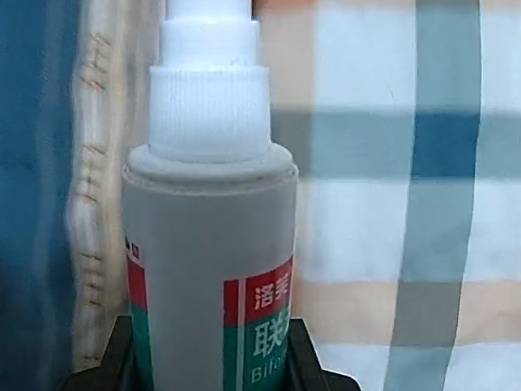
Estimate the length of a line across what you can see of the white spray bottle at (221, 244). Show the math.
Physical size ≈ 3.2 cm
Edge pixels: (124, 239), (294, 248)
Size in the image = √((294 − 124)² + (248 − 239)²) = 170 px
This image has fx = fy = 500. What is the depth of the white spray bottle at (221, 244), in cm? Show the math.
Distance from the camera = focal length × physical size / size in the image = 500 × 3.2 / 170 = 9.4 cm
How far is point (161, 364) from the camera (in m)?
0.097
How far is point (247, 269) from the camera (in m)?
0.087
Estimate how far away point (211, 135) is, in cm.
8.6
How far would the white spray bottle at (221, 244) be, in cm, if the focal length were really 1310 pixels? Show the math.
Distance from the camera = focal length × physical size / size in the image = 1310 × 3.2 / 170 = 24.7 cm
